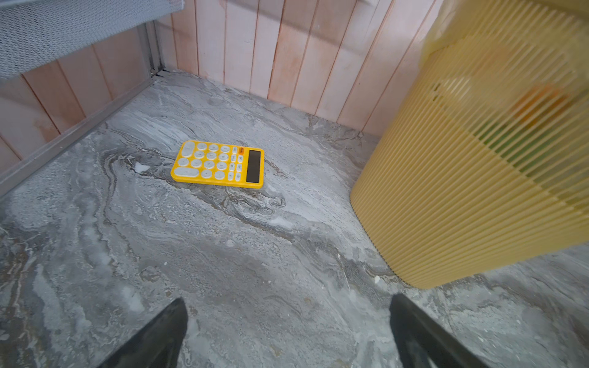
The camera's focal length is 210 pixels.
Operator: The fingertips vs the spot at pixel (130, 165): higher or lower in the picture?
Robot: The fingertips are lower in the picture.
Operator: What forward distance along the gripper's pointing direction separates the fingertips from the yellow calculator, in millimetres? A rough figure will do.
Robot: Still 252 mm.
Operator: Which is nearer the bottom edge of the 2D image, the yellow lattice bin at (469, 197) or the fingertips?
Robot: The fingertips are nearer the bottom of the 2D image than the yellow lattice bin at (469, 197).
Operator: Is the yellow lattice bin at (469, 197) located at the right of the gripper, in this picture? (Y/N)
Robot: Y
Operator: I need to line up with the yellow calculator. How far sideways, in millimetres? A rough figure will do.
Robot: Should be 119 mm left.
